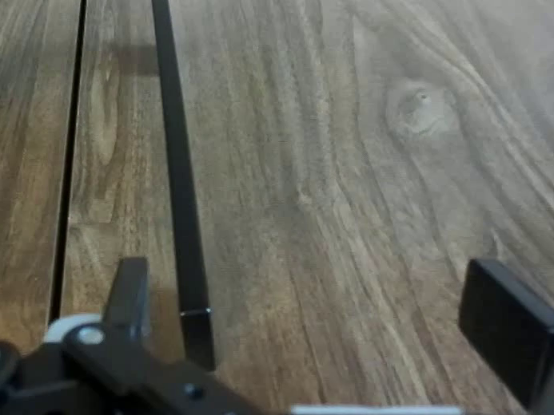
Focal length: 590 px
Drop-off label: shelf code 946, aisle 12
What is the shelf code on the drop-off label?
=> The shelf code is 946.
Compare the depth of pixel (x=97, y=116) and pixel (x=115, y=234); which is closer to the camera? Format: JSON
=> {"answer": "pixel (x=115, y=234)"}
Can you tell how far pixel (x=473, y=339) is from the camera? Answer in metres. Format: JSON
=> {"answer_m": 0.162}
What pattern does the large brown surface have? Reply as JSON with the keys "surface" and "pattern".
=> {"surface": "brown wood", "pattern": "wavy grain with a knot"}
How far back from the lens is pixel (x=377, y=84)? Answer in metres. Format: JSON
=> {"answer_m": 0.323}
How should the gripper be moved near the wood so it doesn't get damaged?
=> Keep the gripper's fingers from scraping along the wood, so they don't scratch it.
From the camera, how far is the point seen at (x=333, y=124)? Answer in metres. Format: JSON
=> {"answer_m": 0.299}
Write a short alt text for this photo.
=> A black gripper is held close to a brown wooden surface with a long dark strip running across it.
